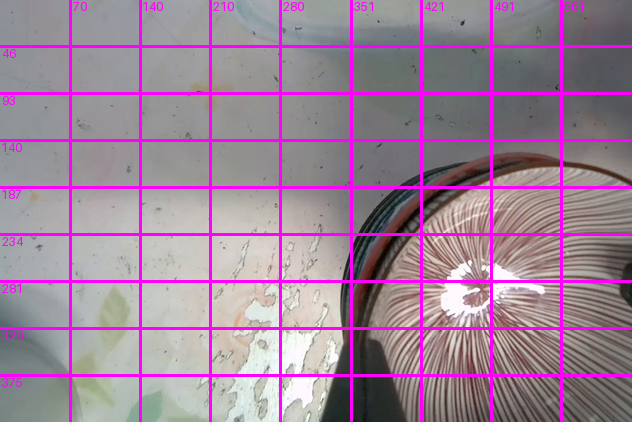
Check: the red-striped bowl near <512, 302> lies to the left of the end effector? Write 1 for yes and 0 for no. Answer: 0
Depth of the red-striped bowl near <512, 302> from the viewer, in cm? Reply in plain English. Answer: Depth: 14.3 cm.
